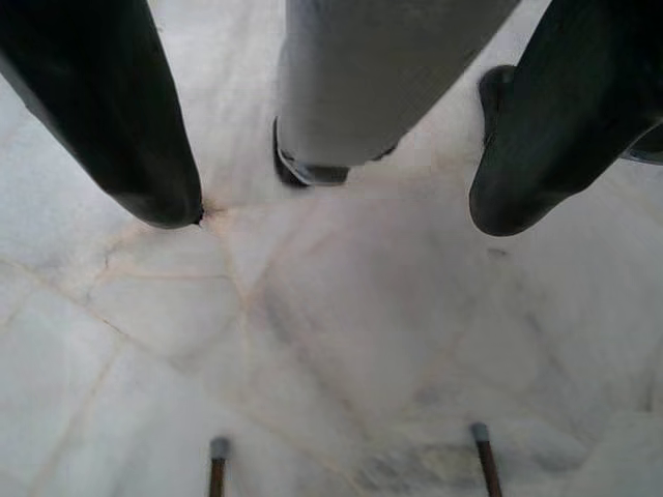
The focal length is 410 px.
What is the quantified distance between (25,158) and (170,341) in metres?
0.328

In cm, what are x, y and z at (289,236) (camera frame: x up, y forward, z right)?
(2.4, 61.0, -6.3)

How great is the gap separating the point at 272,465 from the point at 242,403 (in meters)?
0.109

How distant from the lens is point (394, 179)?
2.020 feet

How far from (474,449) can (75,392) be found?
2.030 feet

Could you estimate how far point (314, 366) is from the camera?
624mm

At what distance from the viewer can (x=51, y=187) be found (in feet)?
1.903

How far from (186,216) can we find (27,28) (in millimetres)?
54

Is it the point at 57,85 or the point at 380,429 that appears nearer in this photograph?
the point at 57,85

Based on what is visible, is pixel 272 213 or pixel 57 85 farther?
pixel 272 213

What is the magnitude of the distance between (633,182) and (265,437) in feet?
2.315

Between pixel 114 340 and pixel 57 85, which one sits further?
pixel 114 340

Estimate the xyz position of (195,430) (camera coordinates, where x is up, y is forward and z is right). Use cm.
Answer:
(-26.6, 61.2, -20.5)

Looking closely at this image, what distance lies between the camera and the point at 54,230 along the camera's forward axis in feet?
1.914

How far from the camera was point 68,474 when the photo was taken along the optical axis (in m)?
0.604

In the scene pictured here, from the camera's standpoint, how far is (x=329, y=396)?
0.629 meters

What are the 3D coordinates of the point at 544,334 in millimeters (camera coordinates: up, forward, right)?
(-132, 658, 341)

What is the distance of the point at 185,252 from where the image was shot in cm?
59.9

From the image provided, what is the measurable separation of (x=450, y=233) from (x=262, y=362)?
0.344m

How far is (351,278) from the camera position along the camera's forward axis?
622mm

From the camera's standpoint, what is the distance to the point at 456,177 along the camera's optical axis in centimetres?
62.2
